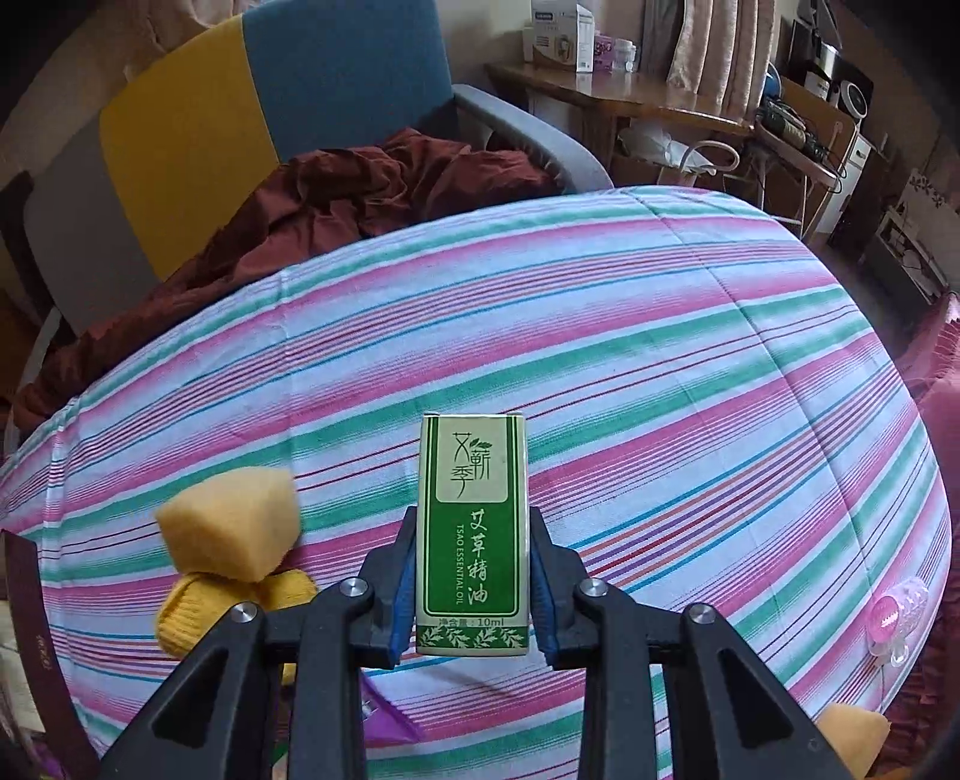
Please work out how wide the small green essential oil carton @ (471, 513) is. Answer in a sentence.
The small green essential oil carton @ (471, 513) has a width of 3.0 cm.

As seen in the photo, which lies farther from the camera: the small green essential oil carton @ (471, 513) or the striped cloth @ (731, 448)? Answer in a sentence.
Given the small green essential oil carton @ (471, 513) and the striped cloth @ (731, 448), the farther one from the lens is the striped cloth.

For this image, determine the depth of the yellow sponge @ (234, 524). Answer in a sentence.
The image puts the yellow sponge @ (234, 524) at a depth of 14.3 cm.

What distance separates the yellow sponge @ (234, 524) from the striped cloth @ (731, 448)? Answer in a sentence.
The yellow sponge @ (234, 524) and the striped cloth @ (731, 448) are 29.3 cm apart.

